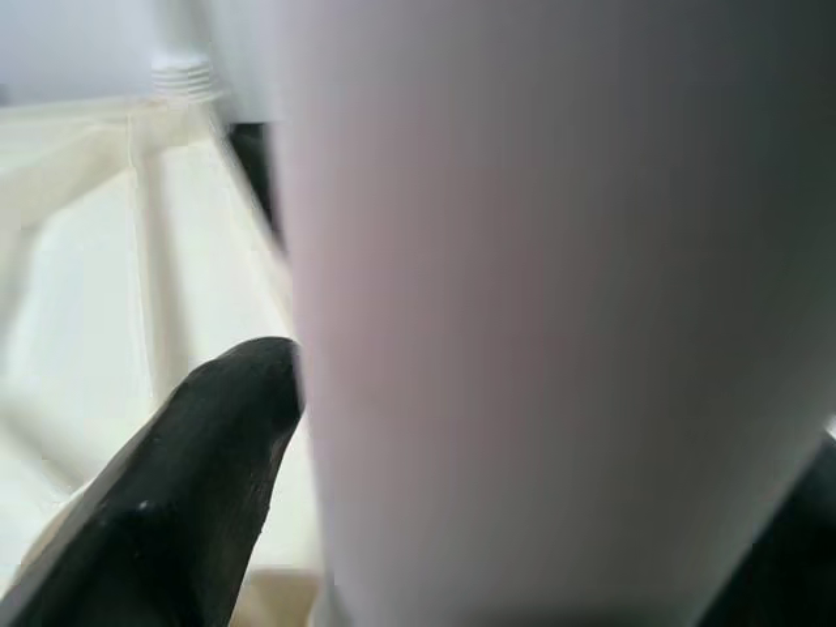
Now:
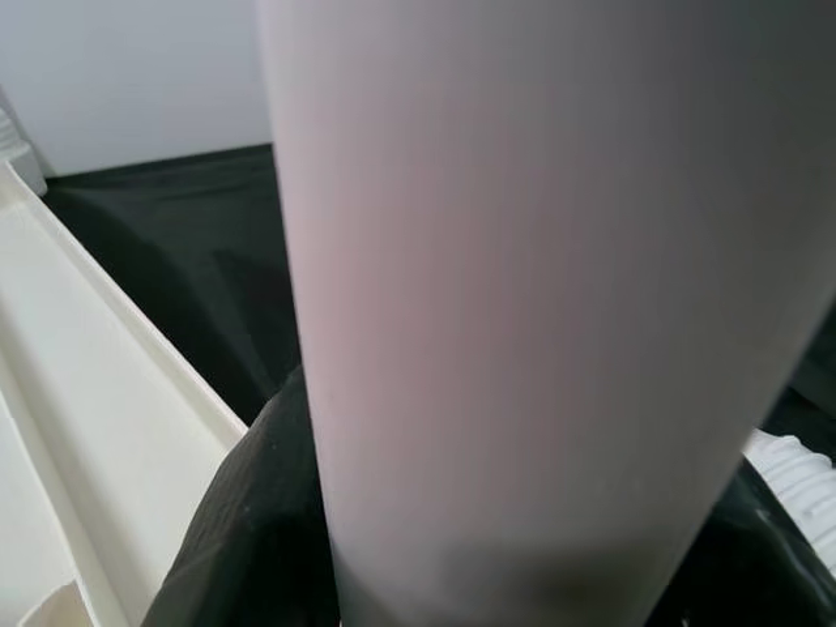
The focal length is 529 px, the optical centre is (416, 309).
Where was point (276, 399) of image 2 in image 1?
on the gripper
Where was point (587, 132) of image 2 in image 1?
out of view
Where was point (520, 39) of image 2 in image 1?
out of view
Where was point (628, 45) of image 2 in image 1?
out of view
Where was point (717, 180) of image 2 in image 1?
out of view
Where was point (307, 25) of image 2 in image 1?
out of view
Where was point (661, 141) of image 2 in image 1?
out of view
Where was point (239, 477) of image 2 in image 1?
on the gripper
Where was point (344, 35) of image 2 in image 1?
out of view
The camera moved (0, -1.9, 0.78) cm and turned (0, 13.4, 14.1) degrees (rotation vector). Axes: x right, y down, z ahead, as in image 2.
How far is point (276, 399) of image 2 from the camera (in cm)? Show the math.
Same point in image 1: it moves with the camera, so can't triangulate
Estimated depth ≈ 6.9 cm
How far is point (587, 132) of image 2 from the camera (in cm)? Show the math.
Same point in image 1: out of view, so can't triangulate
Estimated depth ≈ 4.2 cm
